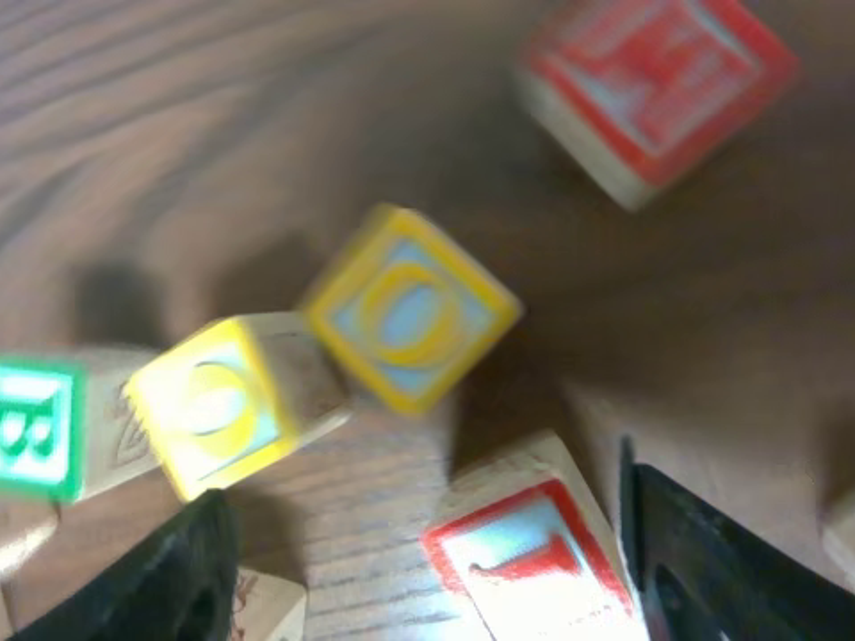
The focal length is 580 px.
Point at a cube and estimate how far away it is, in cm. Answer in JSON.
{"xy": [63, 447], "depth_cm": 12.5}
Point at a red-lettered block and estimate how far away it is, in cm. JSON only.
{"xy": [656, 72], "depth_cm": 9.5}
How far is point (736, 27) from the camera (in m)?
0.09
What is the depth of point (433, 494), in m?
0.14
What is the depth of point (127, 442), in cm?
13.7
